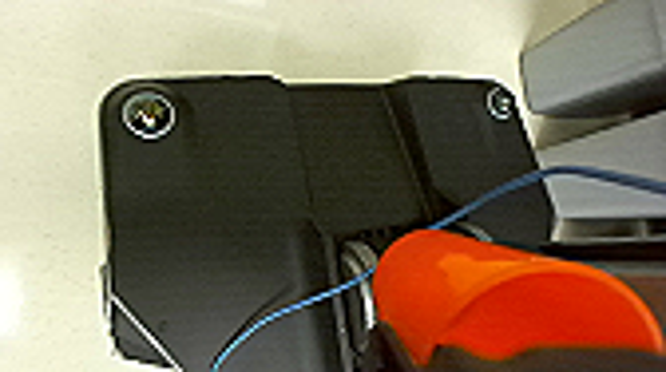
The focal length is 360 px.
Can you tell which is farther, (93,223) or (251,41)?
(251,41)

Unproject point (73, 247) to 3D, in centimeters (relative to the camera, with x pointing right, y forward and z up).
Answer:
(-43.0, 59.6, -10.2)

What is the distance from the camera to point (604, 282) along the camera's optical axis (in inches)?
6.11

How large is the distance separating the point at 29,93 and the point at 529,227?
85.6cm

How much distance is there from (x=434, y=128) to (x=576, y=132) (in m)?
0.758

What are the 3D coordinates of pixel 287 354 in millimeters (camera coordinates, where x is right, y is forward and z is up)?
(-48, 380, -178)

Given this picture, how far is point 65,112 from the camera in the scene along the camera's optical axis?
0.625 meters

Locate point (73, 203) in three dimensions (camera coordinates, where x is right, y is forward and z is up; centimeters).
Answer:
(-43.8, 60.6, -3.0)

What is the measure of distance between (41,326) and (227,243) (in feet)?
1.335

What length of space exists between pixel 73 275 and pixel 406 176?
0.562m

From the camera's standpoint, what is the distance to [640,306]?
15.1 centimetres

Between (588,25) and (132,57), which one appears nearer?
(132,57)

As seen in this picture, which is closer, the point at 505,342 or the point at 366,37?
the point at 505,342

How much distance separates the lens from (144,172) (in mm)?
398

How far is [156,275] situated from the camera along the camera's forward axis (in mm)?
375

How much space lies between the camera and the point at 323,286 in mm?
389

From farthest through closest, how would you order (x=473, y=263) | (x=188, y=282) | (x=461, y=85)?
(x=461, y=85) → (x=188, y=282) → (x=473, y=263)

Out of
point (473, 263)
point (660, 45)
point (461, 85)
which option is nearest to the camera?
point (473, 263)

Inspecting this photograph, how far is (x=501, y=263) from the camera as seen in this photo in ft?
0.516

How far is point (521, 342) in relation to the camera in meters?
0.200

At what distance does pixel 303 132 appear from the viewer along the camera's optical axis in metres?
0.510

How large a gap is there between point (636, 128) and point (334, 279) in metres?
0.792

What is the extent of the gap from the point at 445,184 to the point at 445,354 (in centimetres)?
47.1
